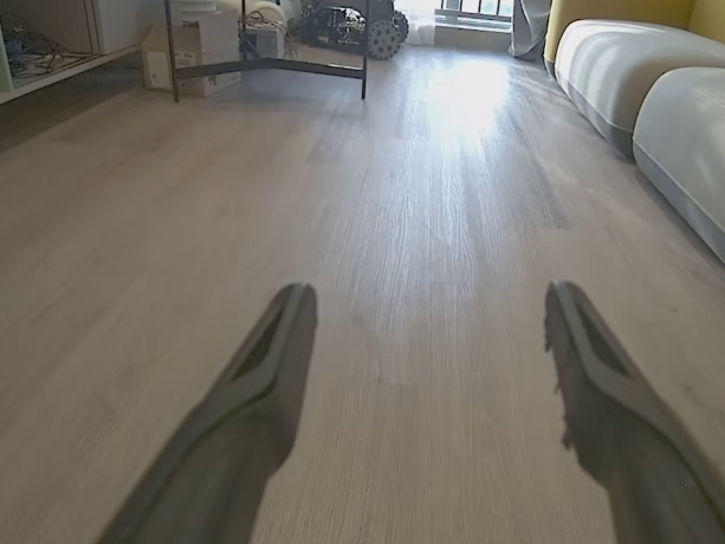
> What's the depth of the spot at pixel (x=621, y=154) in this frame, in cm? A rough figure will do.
188 cm
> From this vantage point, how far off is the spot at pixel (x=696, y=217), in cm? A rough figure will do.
124 cm
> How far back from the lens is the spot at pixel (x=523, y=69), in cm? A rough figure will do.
313 cm
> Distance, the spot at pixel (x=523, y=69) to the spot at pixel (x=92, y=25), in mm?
2159 mm
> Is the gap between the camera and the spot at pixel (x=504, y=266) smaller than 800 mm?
no
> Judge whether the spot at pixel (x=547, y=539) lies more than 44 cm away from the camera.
yes
